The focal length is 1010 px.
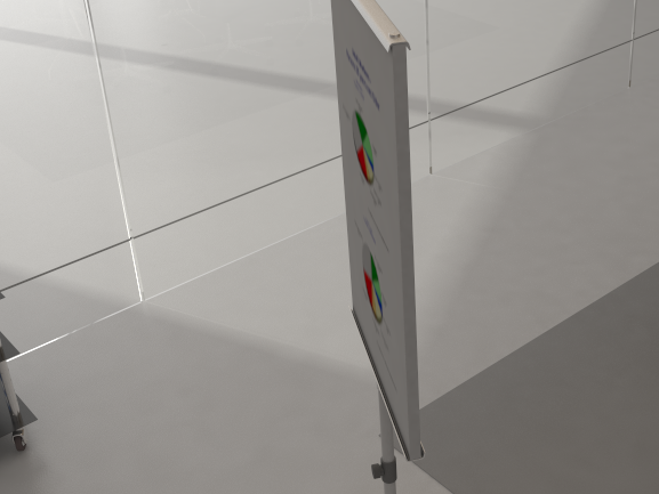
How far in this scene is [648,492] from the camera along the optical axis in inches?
145

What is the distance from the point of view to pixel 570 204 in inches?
217

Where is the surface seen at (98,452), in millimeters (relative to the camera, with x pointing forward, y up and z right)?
(4133, -802, -897)

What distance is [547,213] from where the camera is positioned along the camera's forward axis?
17.9 ft

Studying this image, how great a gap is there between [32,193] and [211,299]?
1.01 meters

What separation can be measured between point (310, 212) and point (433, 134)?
0.92 meters

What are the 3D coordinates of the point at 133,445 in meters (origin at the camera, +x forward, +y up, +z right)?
(4.15, -0.78, -0.77)

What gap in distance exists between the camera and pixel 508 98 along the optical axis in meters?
6.11

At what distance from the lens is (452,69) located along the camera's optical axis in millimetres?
5711

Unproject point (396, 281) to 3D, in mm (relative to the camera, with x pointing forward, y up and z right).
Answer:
(2260, -76, 151)

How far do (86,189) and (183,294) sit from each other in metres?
0.76

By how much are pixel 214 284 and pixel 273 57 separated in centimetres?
116

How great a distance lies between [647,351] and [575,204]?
1.35 metres

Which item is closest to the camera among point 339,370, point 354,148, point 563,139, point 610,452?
point 354,148

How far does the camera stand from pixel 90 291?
481 centimetres

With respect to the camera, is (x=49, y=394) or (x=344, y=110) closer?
(x=344, y=110)

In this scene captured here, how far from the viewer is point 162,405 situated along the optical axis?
4.34 m

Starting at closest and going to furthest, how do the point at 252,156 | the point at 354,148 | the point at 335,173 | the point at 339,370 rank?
the point at 354,148 → the point at 339,370 → the point at 252,156 → the point at 335,173

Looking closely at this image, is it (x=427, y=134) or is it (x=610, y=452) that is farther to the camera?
(x=427, y=134)

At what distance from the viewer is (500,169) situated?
594cm

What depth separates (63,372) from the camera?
15.1 ft

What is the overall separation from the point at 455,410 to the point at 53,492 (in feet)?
5.15
